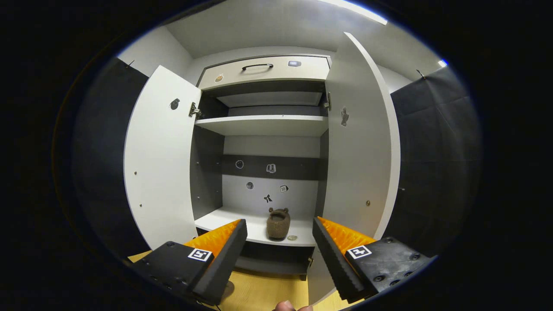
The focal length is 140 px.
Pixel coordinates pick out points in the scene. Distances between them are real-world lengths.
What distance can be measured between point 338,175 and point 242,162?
52.7 cm

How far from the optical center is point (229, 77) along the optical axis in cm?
39.1

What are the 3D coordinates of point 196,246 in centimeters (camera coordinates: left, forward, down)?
(6.4, 7.4, 7.9)

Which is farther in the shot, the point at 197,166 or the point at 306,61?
the point at 197,166

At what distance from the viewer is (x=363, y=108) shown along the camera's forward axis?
16.1cm

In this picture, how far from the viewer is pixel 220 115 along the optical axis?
0.606 metres

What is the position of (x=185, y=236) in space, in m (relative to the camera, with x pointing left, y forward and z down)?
(0.330, 0.338, 0.318)

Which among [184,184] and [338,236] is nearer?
[338,236]

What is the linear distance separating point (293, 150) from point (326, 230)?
58.0cm

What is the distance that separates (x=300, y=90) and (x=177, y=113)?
43.0cm

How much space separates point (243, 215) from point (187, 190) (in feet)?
1.014

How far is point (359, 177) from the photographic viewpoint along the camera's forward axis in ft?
0.596

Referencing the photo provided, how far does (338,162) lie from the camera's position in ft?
0.951

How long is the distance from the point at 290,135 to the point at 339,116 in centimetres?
38.0

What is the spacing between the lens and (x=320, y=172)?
0.580 metres

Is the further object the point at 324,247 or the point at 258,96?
the point at 258,96

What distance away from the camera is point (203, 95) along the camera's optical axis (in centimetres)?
43.2

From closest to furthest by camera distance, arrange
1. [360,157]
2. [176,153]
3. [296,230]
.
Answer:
[360,157] < [176,153] < [296,230]

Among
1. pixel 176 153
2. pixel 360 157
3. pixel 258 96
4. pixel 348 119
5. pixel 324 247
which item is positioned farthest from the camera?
pixel 258 96

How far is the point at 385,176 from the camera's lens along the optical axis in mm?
115

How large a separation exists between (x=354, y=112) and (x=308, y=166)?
481 millimetres

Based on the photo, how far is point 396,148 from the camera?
0.340 ft

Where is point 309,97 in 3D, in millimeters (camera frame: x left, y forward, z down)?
(-137, 521, -295)
